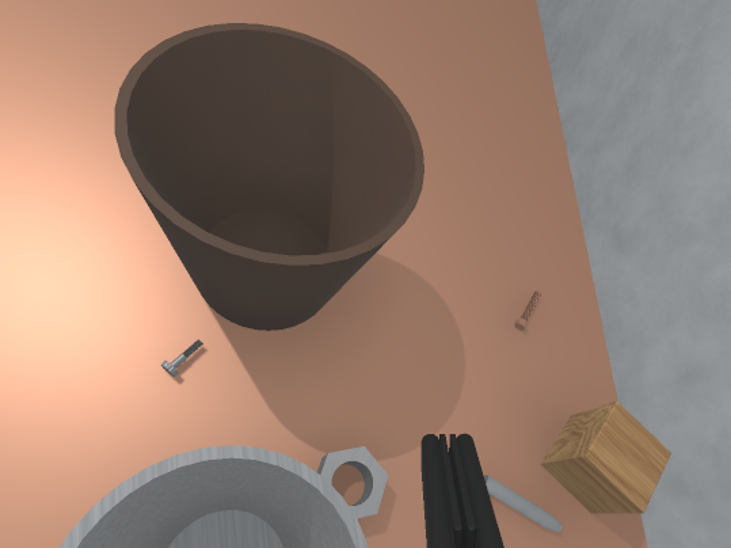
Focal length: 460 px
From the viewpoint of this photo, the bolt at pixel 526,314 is 24.6 cm away.
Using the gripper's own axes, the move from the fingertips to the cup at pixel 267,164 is 6.9 cm left, 7.1 cm up and 11.2 cm forward.
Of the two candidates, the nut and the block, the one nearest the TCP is the nut.
